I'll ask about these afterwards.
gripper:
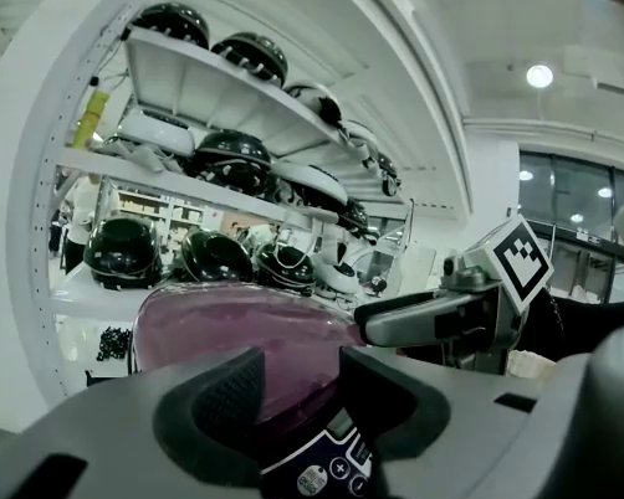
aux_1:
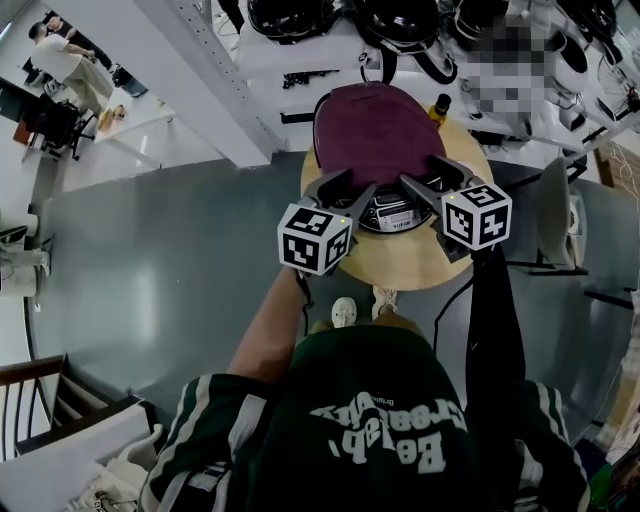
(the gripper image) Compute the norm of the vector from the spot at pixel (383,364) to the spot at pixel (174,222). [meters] 5.35
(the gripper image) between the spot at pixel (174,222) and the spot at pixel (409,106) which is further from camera spot at pixel (174,222)
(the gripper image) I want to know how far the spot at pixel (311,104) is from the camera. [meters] 0.67
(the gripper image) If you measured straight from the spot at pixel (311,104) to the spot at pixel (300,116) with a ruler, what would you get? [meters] 0.09
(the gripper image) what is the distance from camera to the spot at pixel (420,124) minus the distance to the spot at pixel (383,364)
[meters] 1.36
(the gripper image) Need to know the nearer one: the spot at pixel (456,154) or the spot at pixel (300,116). spot at pixel (300,116)
